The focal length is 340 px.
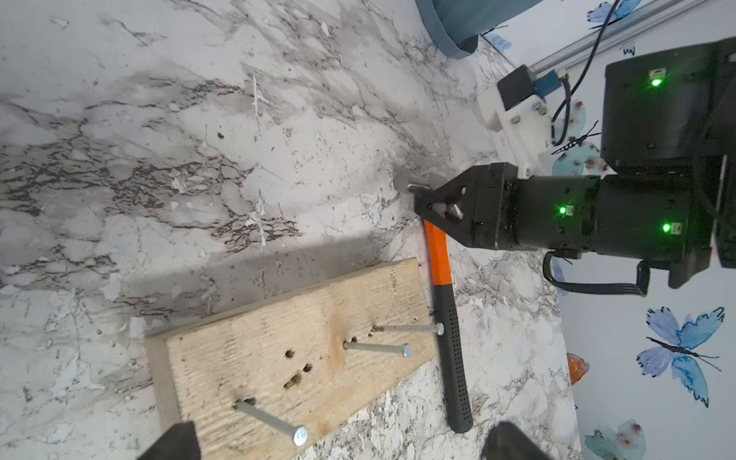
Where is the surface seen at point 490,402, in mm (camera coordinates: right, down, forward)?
(145, 195, 426)

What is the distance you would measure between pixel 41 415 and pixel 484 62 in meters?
0.65

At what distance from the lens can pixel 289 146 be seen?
26.9cm

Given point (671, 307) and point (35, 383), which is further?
point (671, 307)

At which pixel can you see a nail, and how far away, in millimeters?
(376,348), 214 millimeters

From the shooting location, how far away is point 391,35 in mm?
403

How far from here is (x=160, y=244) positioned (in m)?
0.19

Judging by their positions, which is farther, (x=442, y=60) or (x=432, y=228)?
(x=442, y=60)

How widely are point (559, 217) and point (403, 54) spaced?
0.26 metres

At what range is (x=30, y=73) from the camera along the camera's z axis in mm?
157

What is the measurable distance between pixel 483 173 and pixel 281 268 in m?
0.17

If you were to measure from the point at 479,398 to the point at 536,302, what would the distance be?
0.23 metres

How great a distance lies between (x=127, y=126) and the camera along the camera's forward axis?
0.608ft

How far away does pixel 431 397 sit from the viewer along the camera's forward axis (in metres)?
0.35

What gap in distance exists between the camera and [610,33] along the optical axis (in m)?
0.66

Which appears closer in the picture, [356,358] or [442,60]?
[356,358]

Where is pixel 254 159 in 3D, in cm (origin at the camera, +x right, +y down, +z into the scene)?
(-8.2, -4.7, 24.3)

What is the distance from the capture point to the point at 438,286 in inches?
14.58
